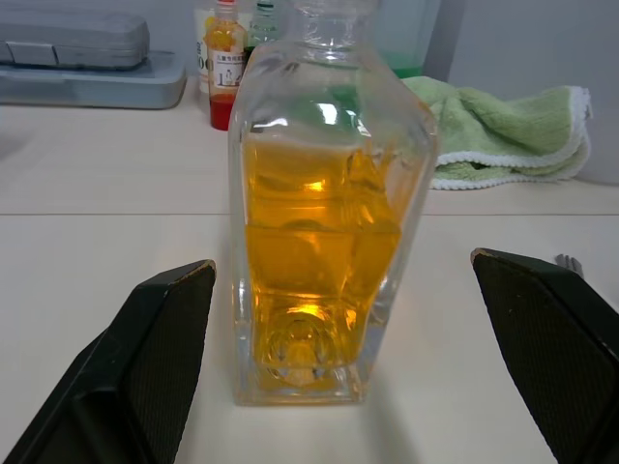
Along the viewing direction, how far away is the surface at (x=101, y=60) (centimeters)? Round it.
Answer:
About 40 centimeters from the camera.
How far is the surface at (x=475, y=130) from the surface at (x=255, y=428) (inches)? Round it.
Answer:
It comes to 12 inches.
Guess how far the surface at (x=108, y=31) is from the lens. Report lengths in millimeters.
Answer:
Depth: 393 millimeters.
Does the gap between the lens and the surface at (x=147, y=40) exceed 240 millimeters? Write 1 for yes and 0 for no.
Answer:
1
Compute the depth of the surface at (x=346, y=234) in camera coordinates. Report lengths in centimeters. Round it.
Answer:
Close to 11 centimeters.
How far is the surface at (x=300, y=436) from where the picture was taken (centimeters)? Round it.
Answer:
14 centimeters from the camera.
